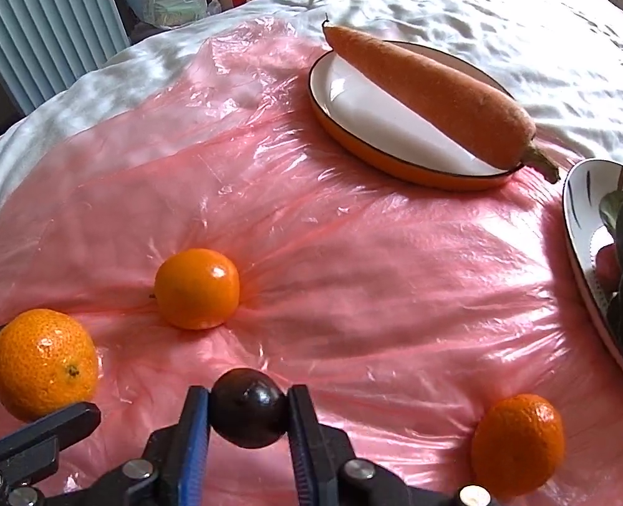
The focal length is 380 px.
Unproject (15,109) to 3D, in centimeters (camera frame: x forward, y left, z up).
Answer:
(94.7, 95.9, 53.1)

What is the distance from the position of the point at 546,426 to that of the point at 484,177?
5.71 inches

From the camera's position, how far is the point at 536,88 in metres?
0.297

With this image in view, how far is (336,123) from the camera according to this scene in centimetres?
23.1

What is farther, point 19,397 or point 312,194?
point 312,194

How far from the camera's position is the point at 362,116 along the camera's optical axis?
0.258 meters

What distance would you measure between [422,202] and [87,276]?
192 millimetres

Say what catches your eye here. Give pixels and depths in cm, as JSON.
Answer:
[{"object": "dark plum", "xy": [247, 416], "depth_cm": 10.4}]

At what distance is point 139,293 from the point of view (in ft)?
0.595

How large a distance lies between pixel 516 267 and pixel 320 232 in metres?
0.110

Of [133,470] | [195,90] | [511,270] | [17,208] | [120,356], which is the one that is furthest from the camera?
[195,90]

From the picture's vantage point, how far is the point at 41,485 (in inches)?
4.61

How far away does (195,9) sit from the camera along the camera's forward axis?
1102mm

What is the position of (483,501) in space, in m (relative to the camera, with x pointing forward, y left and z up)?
(0.062, -0.039, -0.050)

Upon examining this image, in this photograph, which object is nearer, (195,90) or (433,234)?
(433,234)

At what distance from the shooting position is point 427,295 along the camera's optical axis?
7.05 inches

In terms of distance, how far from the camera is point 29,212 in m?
0.205

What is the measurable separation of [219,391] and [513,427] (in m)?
0.116
